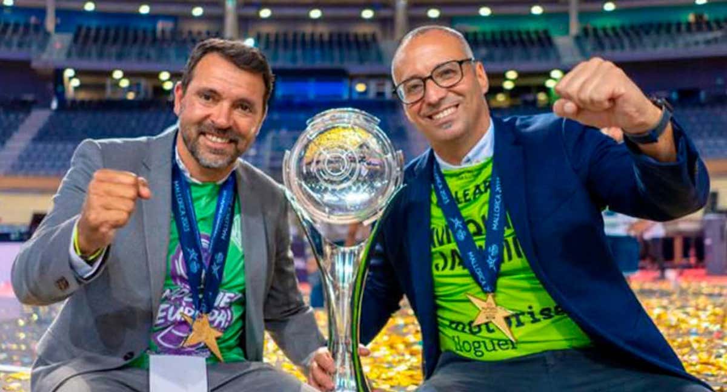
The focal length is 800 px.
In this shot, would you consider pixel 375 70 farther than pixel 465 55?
Yes

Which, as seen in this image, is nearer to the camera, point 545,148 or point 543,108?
point 545,148

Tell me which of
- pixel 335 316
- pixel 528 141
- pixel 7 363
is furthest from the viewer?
pixel 7 363

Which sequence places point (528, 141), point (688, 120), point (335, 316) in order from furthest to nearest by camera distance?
point (688, 120) → point (528, 141) → point (335, 316)

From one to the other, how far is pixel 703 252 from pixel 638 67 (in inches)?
499

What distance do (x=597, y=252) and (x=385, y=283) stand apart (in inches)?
23.7

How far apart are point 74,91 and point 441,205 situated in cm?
2378

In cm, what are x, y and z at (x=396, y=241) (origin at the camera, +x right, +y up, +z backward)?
(9, -12, -213)

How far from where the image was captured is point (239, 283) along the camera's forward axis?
78.9 inches

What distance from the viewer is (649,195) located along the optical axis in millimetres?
1754

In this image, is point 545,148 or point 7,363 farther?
point 7,363

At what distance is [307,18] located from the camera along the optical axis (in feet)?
82.1

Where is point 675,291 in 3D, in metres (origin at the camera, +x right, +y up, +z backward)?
(3.49, -1.07, -8.90)

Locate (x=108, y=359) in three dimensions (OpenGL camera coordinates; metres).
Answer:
(-0.59, -0.38, -1.85)

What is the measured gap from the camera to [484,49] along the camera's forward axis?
76.9 ft

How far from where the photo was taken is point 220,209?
2.00 m

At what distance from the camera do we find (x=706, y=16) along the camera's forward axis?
2433cm

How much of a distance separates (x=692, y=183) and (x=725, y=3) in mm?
25743

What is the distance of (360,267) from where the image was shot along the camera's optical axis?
1.74m

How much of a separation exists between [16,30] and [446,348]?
23893mm

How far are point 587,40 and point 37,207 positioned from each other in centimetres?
1572

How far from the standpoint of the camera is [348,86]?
2408cm

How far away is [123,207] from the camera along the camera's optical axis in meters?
1.48
